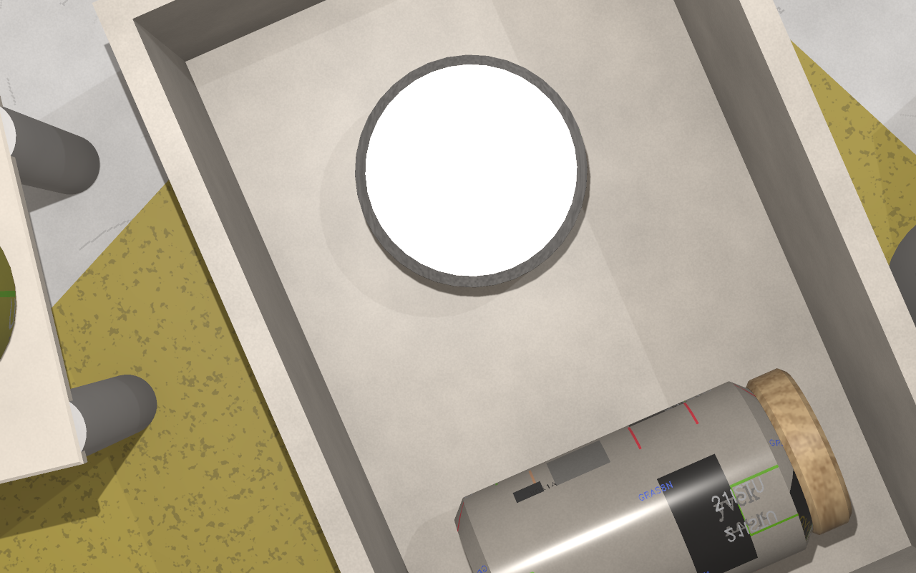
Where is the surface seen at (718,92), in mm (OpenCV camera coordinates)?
(98, -73, 711)

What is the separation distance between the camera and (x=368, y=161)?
2.249 ft

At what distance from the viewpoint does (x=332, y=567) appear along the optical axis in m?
0.72

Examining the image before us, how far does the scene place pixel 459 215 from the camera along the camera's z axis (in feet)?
2.25

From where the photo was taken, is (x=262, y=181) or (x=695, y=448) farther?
(x=262, y=181)

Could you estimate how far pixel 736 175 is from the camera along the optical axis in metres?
0.72

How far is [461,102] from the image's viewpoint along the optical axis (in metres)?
0.69

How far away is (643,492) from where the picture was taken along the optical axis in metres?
0.66

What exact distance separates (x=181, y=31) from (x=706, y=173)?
20.6 cm

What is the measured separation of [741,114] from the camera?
26.95 inches

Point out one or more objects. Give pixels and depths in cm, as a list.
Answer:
- can (471,170): 68.5 cm

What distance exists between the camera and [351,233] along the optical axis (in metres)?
0.72

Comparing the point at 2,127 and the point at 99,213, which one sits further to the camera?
the point at 99,213

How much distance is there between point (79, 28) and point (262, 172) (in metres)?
0.09

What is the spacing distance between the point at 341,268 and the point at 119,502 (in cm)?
12.4

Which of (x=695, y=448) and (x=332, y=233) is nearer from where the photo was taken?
(x=695, y=448)

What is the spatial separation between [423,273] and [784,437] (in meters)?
0.14

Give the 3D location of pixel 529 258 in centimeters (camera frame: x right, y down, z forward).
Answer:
(2.6, -1.0, 68.6)
